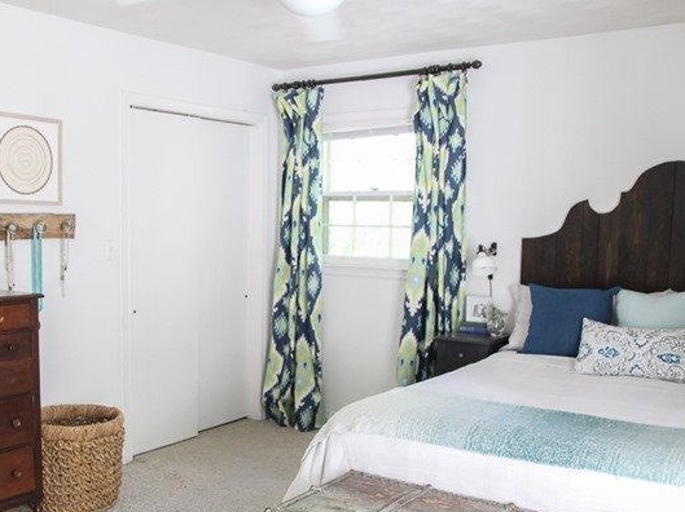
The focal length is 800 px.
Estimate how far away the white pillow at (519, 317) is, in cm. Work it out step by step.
Edges: (523, 284), (514, 350)
True size ≈ 37.0 cm
Size in the image = √((523 - 514)² + (350 - 284)²) = 67 px
Depth = focal length × true size / size in the image = 800 × 37.0 / 67 = 441.8 cm
